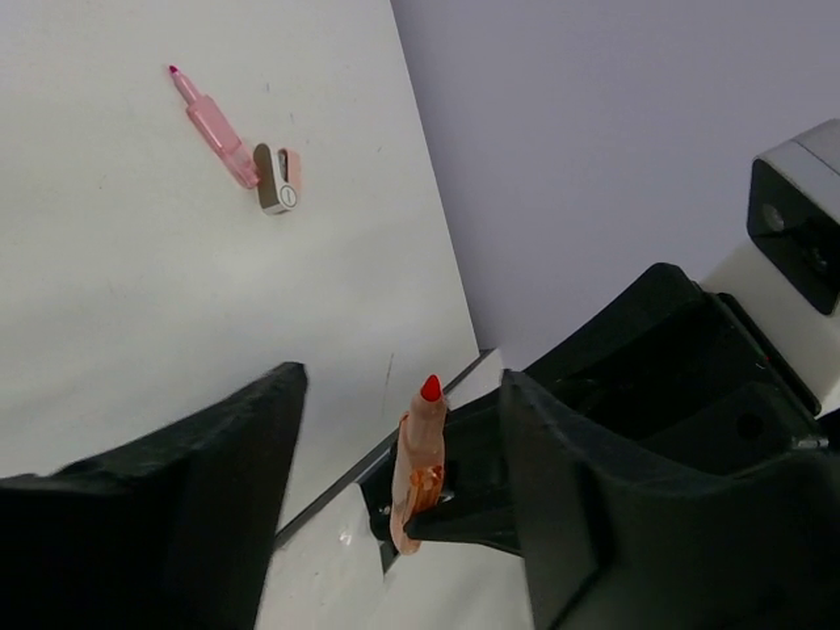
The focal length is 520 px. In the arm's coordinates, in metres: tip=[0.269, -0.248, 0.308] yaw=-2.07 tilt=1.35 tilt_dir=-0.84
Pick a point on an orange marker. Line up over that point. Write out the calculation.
Orange marker: at (418, 471)
Spot straight below the gripper: (4, 422)
Offset right in the image ≈ 0.043 m
Offset up in the image ≈ -0.026 m
Image right, in the arm's axes = (cos(yaw), sin(yaw)) = (cos(-2.07), sin(-2.07)) = (-0.479, -0.878)
Image up, in the arm's axes = (-sin(yaw), cos(yaw)) = (0.878, -0.479)
Move = offset right * image right + offset up * image up = 0.043 * (-0.479, -0.878) + (-0.026) * (0.878, -0.479) = (-0.043, -0.025) m
New position = tip + move = (0.269, -0.248) + (-0.043, -0.025) = (0.226, -0.273) m
Length of the move = sqrt((-0.043)^2 + (-0.025)^2) = 0.050 m
Lined up to begin with (within 0.02 m)? 0.050 >= 0.02, so no
